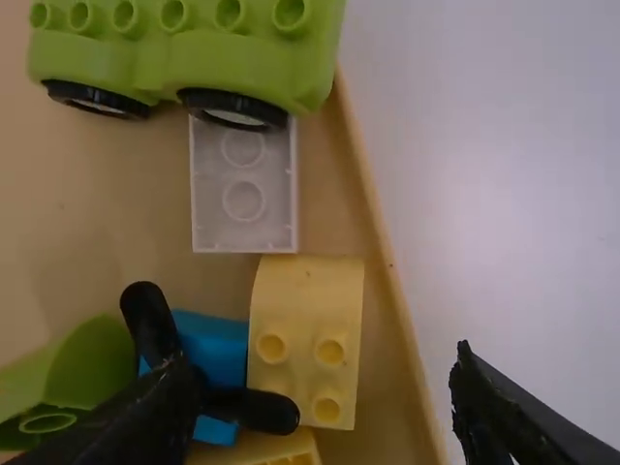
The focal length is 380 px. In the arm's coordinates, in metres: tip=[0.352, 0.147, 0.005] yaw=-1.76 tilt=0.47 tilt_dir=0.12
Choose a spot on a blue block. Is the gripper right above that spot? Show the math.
Blue block: pixel (221, 350)
Spot straight below the gripper: (325, 361)
Error right in the image ≈ -0.027 m
Error up in the image ≈ 0.004 m
Image right, in the arm's axes = (cos(yaw), sin(yaw)) = (cos(-1.76), sin(-1.76)) = (-0.188, -0.982)
Image up, in the arm's axes = (-sin(yaw), cos(yaw)) = (0.982, -0.188)
Move = error right · image right + error up · image up = -0.027 · (-0.188, -0.982) + 0.004 · (0.982, -0.188) = (0.009, 0.026) m
Goal = tip + move = (0.352, 0.147) + (0.009, 0.026) = (0.361, 0.173) m
Length of the move = √(0.009² + 0.026²) = 0.028 m
Lined up (within 0.02 m)? 0.028 ≥ 0.02, so no
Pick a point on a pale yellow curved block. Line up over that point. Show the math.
Pale yellow curved block: pixel (310, 314)
Spot straight below the gripper: (325, 361)
Error right in the image ≈ -0.004 m
Error up in the image ≈ 0.012 m
Image right, in the arm's axes = (cos(yaw), sin(yaw)) = (cos(-1.76), sin(-1.76)) = (-0.188, -0.982)
Image up, in the arm's axes = (-sin(yaw), cos(yaw)) = (0.982, -0.188)
Move = error right · image right + error up · image up = -0.004 · (-0.188, -0.982) + 0.012 · (0.982, -0.188) = (0.013, 0.002) m
Goal = tip + move = (0.352, 0.147) + (0.013, 0.002) = (0.365, 0.149) m
Length of the move = √(0.013² + 0.002²) = 0.013 m
Already lined up (within 0.02 m)? 0.013 < 0.02, so yes
